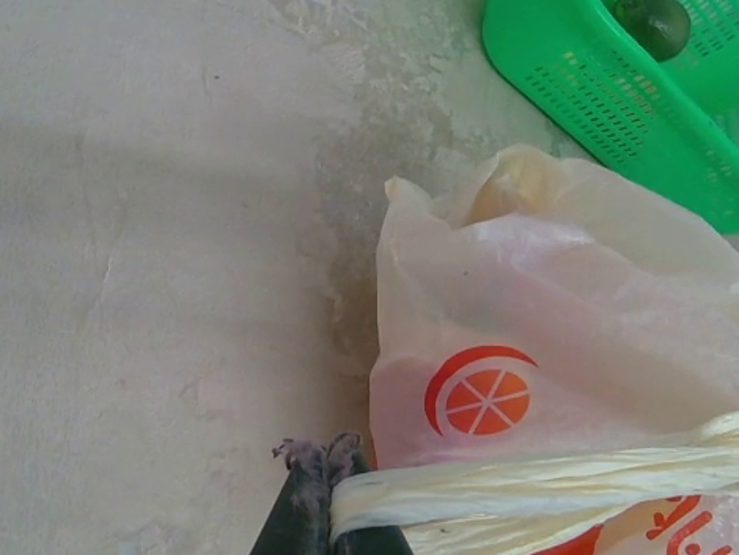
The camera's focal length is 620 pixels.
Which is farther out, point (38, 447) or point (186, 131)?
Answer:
Point (186, 131)
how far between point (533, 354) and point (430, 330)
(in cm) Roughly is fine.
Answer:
4 cm
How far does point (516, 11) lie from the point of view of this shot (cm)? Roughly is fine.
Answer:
43 cm
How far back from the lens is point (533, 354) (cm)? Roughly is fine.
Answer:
22 cm
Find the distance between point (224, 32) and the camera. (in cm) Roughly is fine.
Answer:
31 cm
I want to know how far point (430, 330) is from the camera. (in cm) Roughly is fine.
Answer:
23 cm
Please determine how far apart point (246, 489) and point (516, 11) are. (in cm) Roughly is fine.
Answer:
36 cm
